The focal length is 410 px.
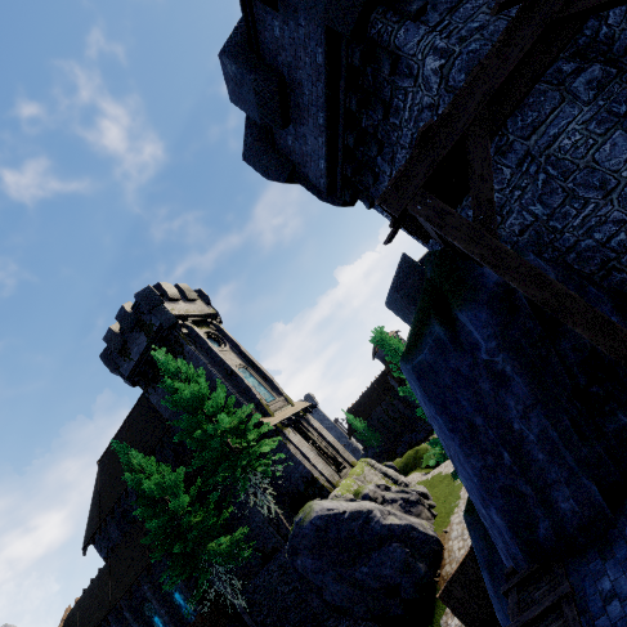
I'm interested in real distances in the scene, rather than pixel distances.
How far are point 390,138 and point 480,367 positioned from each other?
535cm

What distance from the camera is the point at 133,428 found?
34.6 m

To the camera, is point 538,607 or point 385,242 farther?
point 385,242

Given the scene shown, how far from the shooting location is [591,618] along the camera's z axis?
15.5ft

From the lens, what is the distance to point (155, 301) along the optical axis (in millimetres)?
30214

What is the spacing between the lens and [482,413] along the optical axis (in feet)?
21.8

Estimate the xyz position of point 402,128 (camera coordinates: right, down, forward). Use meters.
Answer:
(1.78, -3.76, 8.68)

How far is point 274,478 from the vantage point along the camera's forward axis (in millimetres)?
27262

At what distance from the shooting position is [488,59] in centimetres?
522

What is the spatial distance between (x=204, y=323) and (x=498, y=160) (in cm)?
2924

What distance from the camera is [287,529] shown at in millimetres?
21298

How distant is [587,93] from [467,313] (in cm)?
363

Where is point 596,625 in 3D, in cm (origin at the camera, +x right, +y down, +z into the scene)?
(310, 344, 461)

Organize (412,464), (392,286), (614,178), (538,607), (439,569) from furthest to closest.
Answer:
(412,464) → (439,569) → (392,286) → (614,178) → (538,607)

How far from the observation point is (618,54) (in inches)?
254

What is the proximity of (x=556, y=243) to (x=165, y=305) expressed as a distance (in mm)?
27978

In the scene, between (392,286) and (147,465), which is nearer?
(392,286)

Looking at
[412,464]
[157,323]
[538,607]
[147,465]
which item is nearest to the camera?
[538,607]

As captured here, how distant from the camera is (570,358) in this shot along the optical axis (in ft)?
21.4

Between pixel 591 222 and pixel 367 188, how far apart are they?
213 inches

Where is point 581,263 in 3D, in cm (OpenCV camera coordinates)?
(484, -89, 785)

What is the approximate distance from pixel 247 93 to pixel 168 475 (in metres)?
20.4
